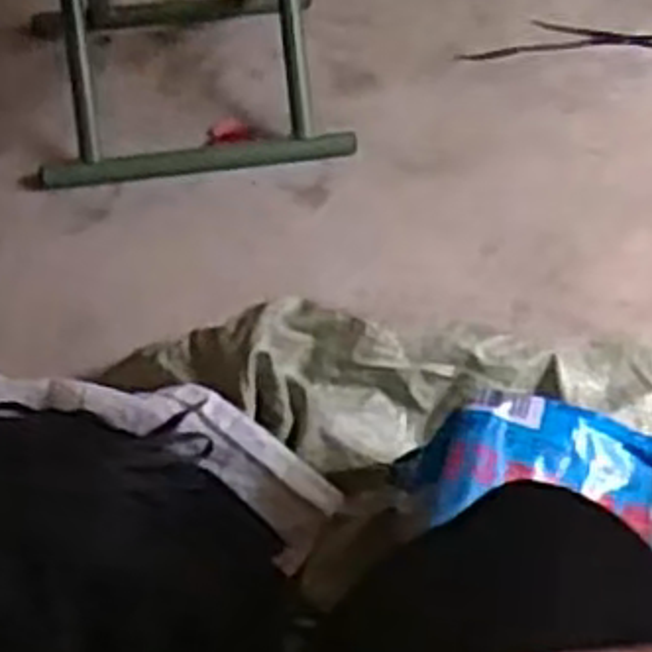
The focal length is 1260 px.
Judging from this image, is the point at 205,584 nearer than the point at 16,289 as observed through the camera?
Yes

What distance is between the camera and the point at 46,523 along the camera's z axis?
85.7cm

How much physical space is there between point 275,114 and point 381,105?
113 mm

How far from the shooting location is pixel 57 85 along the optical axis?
135.1cm

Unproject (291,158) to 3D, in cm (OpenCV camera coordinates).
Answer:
(-3.4, -16.6, 124.0)

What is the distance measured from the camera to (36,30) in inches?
55.40

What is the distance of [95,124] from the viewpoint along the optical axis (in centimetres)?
122.8

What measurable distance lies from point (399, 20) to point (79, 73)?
40.1cm

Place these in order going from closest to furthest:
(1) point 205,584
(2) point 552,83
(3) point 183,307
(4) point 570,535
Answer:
1. (4) point 570,535
2. (1) point 205,584
3. (3) point 183,307
4. (2) point 552,83

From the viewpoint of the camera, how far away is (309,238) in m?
1.183

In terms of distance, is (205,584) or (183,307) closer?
(205,584)

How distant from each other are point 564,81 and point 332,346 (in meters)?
0.532

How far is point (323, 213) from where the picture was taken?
3.957 ft

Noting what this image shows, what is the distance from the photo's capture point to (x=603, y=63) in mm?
1364

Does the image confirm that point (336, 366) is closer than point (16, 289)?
Yes

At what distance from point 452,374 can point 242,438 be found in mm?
164

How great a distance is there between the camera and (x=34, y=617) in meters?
0.815

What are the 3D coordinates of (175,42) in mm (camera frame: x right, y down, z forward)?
(-181, -341, 1501)

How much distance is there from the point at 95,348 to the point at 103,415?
0.589 ft

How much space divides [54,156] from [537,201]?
47.6 cm

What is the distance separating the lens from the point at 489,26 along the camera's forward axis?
1.409 meters

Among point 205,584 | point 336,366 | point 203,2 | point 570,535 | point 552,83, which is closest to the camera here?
point 570,535

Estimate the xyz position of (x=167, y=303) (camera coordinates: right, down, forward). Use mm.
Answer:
(-143, -21, 1142)
